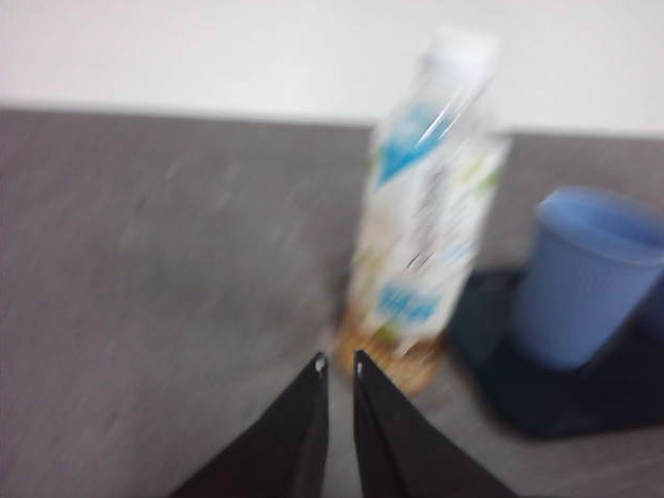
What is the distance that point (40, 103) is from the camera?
63.4 centimetres

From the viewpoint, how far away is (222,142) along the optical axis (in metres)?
0.601

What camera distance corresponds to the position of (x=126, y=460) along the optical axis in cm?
24.7

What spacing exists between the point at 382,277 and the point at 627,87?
2.803 ft

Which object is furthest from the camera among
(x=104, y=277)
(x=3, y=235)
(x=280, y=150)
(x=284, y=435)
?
(x=280, y=150)

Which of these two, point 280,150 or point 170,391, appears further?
point 280,150

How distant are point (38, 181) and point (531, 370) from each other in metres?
0.461

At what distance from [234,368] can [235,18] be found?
1.693 feet

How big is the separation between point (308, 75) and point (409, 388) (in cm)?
54.4

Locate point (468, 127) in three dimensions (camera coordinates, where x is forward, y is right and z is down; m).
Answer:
(0.212, 0.060, -0.054)

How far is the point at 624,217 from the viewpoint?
0.330 m

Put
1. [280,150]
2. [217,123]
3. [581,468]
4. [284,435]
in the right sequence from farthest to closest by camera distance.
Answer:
[217,123], [280,150], [581,468], [284,435]

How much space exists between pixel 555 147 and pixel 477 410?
0.574 meters

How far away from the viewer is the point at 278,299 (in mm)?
365

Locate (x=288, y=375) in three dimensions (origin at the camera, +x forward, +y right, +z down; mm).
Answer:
(304, -28, 80)

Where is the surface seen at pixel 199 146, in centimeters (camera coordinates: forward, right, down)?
(58.2, -15.9, -12.3)

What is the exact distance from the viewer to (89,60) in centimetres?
63.5

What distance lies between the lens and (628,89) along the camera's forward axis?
2.837 ft

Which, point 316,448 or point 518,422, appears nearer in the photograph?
point 316,448

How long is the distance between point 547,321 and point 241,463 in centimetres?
30.1

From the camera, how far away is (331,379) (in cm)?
30.5

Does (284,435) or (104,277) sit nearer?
(284,435)

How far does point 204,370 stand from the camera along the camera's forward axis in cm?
30.1
